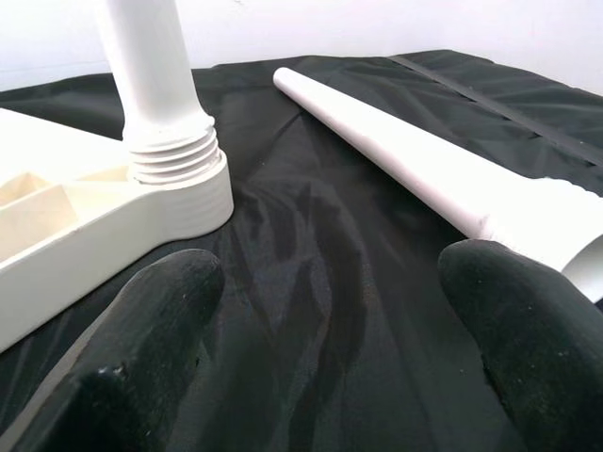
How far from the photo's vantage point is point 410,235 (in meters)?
0.192

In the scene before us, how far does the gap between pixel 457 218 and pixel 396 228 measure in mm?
36

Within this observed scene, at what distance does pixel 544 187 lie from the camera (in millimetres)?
149

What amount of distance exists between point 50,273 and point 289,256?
4.03 inches

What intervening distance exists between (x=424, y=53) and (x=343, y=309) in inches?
18.89

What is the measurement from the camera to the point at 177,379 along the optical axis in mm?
71

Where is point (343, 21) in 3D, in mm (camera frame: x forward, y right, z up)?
(502, 57, 268)

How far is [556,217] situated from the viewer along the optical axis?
0.438ft

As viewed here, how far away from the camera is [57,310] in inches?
6.35

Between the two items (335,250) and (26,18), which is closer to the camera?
(335,250)

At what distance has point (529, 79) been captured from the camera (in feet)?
1.342

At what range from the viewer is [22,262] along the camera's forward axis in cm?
14.4

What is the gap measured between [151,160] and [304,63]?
1.308ft

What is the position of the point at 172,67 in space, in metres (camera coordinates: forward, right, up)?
(0.166, -0.057, 0.068)

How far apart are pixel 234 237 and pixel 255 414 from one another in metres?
0.098

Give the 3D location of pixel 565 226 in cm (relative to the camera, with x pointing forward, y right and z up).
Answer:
(12.9, 9.1, -0.2)

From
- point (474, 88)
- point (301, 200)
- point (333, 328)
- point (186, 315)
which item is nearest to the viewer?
point (186, 315)

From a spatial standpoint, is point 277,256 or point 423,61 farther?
point 423,61

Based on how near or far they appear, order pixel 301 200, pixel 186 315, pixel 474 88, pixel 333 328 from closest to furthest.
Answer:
pixel 186 315 < pixel 333 328 < pixel 301 200 < pixel 474 88

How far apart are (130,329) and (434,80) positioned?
43.8 centimetres

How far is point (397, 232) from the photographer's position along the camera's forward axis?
0.195 metres

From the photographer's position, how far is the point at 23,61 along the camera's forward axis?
484 mm

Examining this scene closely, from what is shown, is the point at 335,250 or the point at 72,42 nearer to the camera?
the point at 335,250
